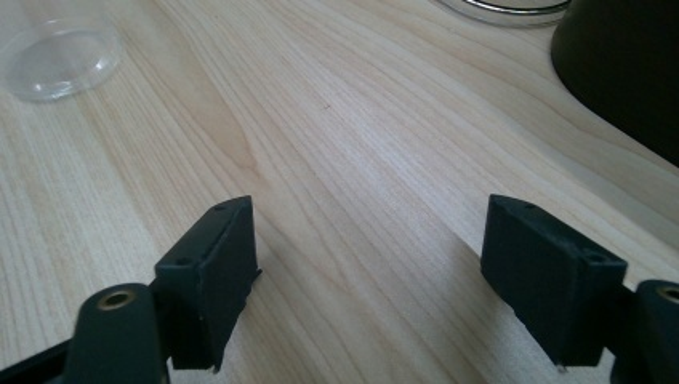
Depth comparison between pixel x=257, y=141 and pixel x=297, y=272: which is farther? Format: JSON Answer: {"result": "pixel x=257, y=141"}
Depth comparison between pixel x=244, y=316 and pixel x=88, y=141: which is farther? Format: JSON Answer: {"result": "pixel x=88, y=141"}
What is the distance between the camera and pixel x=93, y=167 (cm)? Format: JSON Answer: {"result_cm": 12.3}
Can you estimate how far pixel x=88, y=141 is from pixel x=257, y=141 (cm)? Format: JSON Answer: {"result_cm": 6.3}
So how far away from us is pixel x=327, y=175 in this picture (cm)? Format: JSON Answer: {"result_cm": 12.0}
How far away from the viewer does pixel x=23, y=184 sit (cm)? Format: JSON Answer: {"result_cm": 11.9}
